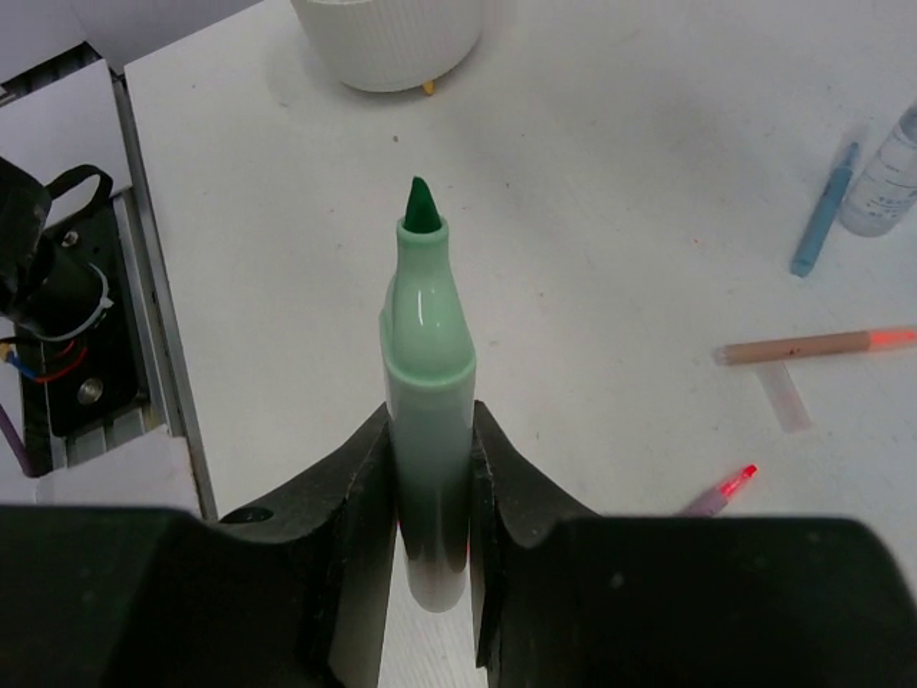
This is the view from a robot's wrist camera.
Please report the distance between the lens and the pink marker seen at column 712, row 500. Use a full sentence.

The scene depth at the pink marker seen at column 712, row 500 is 29.6cm.

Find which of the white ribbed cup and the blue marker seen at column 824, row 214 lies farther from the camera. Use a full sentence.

In this photo, of the white ribbed cup and the blue marker seen at column 824, row 214, the more distant one is the white ribbed cup.

